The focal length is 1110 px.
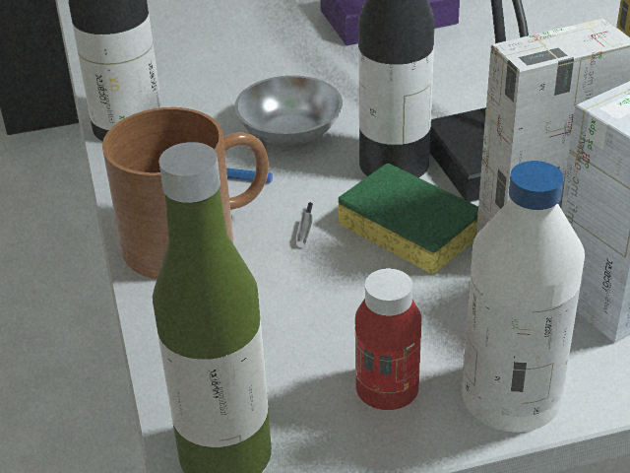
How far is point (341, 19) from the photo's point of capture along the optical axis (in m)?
1.113

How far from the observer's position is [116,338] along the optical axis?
1803 millimetres

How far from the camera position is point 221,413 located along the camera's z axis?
653 millimetres

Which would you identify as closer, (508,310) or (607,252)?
(508,310)

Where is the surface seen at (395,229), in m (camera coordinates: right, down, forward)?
(0.061, -0.006, 0.849)

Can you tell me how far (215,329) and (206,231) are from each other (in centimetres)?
5.9

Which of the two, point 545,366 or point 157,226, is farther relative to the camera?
point 157,226

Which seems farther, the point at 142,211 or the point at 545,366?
the point at 142,211

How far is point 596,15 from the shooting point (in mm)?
1154

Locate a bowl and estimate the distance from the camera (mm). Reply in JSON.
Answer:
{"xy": [288, 108], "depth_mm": 1022}

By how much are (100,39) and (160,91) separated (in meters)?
0.142

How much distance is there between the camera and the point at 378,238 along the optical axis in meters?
0.869

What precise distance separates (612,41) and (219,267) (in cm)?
33.5

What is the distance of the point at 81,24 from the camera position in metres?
0.927

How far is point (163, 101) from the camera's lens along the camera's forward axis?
3.445 feet

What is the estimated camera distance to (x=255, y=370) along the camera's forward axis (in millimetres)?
651

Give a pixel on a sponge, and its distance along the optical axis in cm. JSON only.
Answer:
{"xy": [409, 217], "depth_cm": 85.8}

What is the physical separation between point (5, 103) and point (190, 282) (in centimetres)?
174.0

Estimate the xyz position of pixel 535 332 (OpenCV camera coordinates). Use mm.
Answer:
(132, 58, 668)
